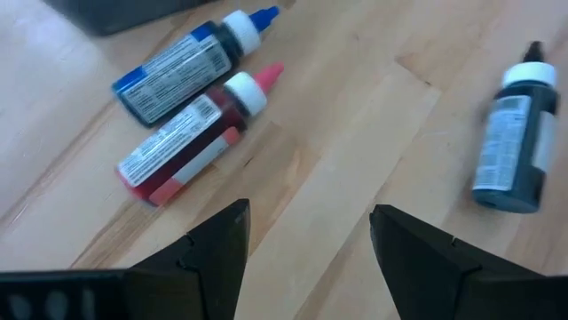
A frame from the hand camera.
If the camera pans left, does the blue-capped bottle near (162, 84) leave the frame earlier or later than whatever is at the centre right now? Later
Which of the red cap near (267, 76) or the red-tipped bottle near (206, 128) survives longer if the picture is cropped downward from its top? The red-tipped bottle
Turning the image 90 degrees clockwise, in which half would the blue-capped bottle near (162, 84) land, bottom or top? Top
